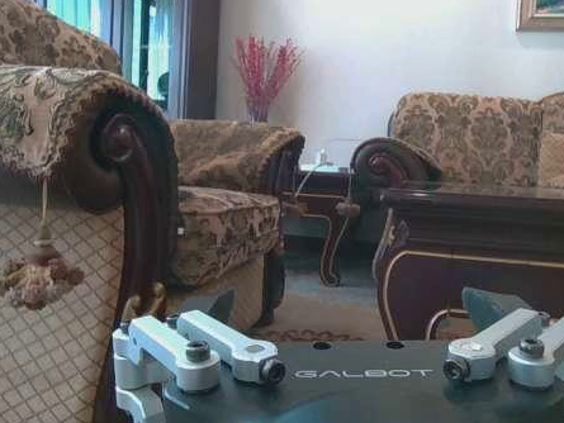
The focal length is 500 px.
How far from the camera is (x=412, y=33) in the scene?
2.790 meters

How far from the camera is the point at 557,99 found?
7.974ft

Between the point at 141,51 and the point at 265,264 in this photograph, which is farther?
the point at 141,51

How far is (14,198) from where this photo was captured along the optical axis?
716 millimetres

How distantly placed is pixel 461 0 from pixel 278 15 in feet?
3.563

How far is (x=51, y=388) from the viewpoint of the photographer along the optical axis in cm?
83.0

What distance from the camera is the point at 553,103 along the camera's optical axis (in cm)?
242.4

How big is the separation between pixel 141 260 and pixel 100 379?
0.195 meters

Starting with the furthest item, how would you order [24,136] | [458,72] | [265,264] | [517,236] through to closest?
1. [458,72]
2. [265,264]
3. [517,236]
4. [24,136]

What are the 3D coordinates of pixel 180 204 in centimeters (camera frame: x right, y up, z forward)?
(-20.3, 1.5, 103.1)

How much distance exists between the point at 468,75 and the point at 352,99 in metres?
0.671

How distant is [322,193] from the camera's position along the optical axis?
2.167 metres

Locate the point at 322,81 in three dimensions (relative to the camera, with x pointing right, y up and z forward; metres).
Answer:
(0.245, 0.780, 2.953)

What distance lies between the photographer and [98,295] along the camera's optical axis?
84.1cm

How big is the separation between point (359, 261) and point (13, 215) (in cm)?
212.8

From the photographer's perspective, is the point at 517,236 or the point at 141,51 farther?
the point at 141,51

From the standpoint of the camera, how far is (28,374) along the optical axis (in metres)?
0.845

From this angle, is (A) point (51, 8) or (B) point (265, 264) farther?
(A) point (51, 8)

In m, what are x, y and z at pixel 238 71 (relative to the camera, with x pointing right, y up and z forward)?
(-0.264, 0.871, 3.090)

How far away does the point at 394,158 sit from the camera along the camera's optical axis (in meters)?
1.994

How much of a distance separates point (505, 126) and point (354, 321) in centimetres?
137.4

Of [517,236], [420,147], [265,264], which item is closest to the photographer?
[517,236]

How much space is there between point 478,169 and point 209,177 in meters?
1.512
